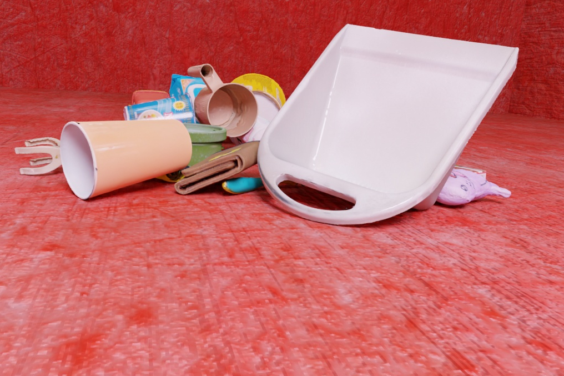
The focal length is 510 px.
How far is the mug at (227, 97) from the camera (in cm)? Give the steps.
Edge pixels: (187, 71), (257, 116)
Physical span ≈ 13.5 cm
Apparent span = √((257 - 187)² + (116 - 71)²) = 83 px
Distance = focal length · physical span / apparent span = 510 · 13.5 / 83 = 83.0 cm
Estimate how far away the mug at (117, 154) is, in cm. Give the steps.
Edge pixels: (60, 160), (191, 157)
Physical span ≈ 14.0 cm
Apparent span = √((191 - 60)² + (160 - 157)²) = 131 px
Distance = focal length · physical span / apparent span = 510 · 14.0 / 131 = 54.5 cm
